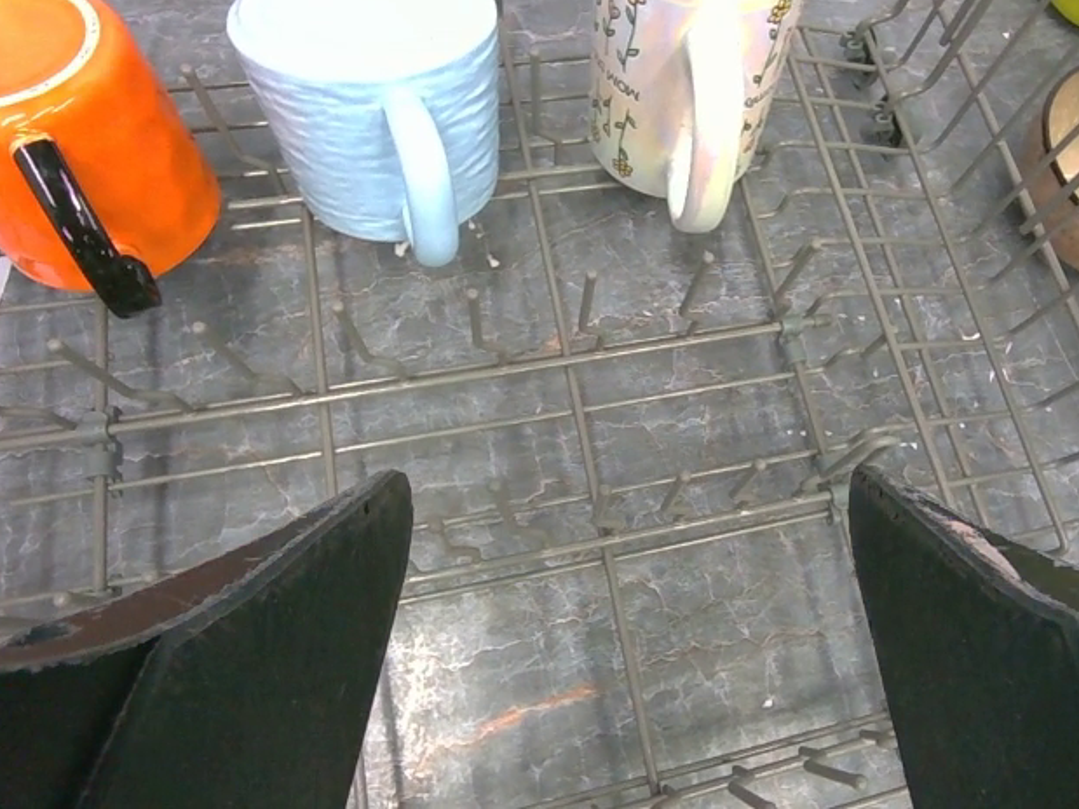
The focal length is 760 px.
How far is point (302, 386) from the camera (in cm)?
36.2
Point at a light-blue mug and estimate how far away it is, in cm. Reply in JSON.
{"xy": [366, 46], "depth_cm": 27.5}
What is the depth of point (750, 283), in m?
0.414
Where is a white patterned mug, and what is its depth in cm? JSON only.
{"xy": [694, 28], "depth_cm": 28.1}
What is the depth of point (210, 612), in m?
0.080
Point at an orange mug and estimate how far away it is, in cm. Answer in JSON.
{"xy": [32, 115], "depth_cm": 24.6}
